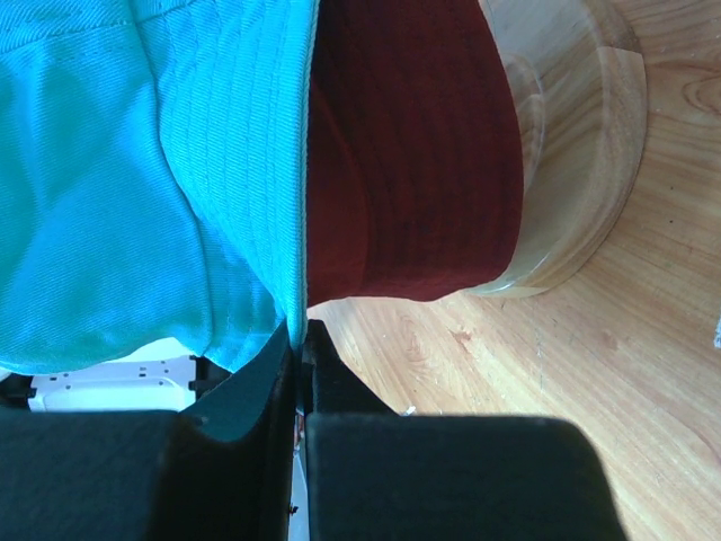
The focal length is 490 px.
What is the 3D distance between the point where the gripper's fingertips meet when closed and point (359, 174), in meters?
0.051

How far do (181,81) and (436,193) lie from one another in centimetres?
8.4

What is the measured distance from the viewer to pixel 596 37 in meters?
0.195

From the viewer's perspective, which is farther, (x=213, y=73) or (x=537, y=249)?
(x=537, y=249)

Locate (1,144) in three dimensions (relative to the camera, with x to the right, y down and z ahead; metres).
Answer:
(-0.109, -0.038, 0.138)

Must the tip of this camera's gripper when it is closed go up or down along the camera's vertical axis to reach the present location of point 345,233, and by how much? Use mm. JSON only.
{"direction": "up", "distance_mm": 30}

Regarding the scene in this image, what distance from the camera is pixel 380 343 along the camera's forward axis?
1.423 feet

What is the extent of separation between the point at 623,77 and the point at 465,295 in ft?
0.501

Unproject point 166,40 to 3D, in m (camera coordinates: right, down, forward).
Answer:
(-0.057, -0.068, 0.137)

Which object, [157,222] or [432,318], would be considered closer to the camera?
[157,222]

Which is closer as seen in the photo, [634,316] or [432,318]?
[634,316]

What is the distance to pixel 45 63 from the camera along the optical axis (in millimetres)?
136

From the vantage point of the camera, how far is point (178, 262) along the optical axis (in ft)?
0.485

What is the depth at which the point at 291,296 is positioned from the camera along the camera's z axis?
4.68 inches

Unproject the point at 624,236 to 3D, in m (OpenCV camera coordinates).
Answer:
(0.106, -0.014, 0.202)

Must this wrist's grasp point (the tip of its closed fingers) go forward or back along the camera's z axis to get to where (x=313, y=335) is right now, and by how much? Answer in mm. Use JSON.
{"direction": "back", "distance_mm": 22}

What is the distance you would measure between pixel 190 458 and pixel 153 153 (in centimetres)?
13.2

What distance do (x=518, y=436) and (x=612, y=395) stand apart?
196mm

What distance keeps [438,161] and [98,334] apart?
12.2cm

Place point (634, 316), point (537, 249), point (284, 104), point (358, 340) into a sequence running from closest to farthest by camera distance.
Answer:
point (284, 104), point (634, 316), point (537, 249), point (358, 340)

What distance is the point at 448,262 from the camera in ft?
0.568

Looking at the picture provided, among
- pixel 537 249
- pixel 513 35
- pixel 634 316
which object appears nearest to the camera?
pixel 634 316

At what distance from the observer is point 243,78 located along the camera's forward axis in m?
0.121

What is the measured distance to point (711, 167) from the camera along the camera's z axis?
171 mm

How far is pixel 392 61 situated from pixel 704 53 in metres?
0.116

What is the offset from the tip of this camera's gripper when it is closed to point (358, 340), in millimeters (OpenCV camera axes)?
(15, 52, 341)

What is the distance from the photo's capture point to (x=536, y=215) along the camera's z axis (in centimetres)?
22.0
